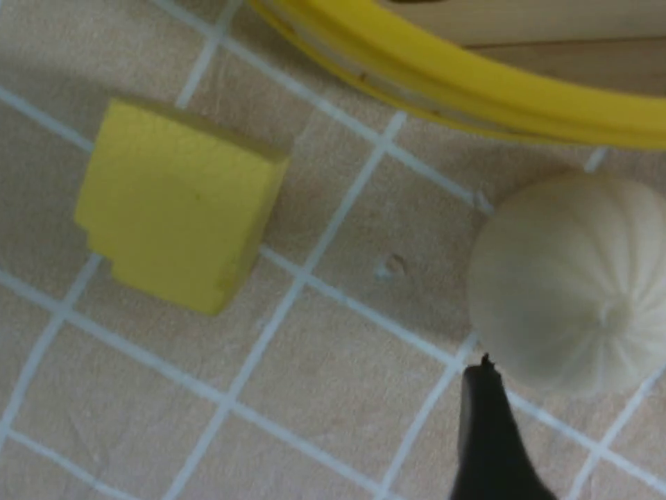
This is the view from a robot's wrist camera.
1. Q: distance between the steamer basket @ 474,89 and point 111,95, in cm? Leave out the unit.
11.1
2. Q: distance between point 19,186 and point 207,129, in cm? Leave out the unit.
7.1
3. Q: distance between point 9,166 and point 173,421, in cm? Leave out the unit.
8.4
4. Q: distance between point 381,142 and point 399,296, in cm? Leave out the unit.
4.3
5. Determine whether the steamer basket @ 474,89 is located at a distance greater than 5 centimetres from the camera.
Yes
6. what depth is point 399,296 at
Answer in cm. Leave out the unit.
17.5
